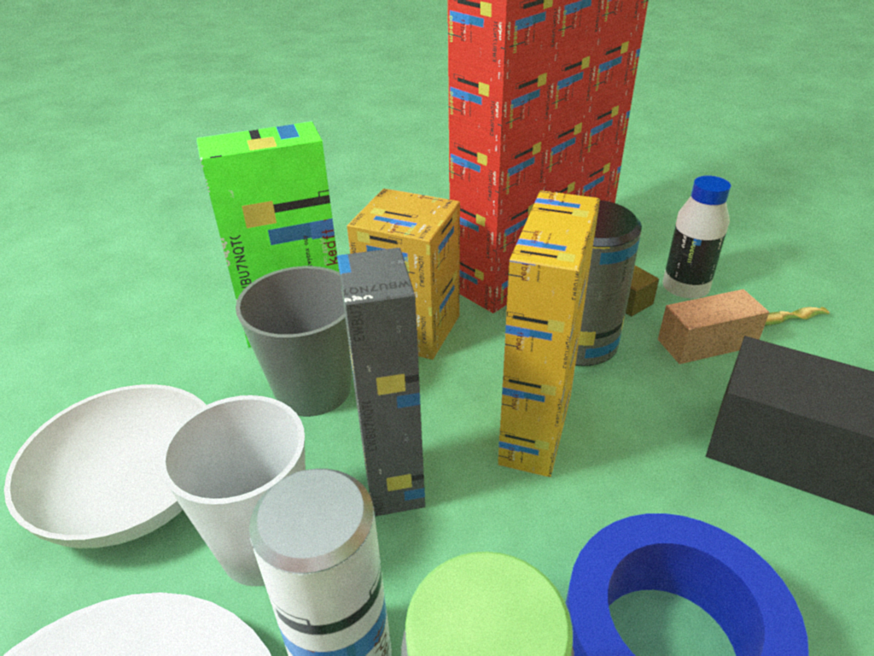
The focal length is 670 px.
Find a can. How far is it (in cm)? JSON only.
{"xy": [322, 565], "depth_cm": 27.0}
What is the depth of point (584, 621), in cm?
33.6
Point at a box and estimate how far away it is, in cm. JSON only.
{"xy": [711, 325], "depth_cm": 53.5}
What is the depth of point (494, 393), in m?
0.53
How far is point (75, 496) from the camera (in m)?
0.46
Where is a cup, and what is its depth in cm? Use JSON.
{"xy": [302, 358], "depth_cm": 46.6}
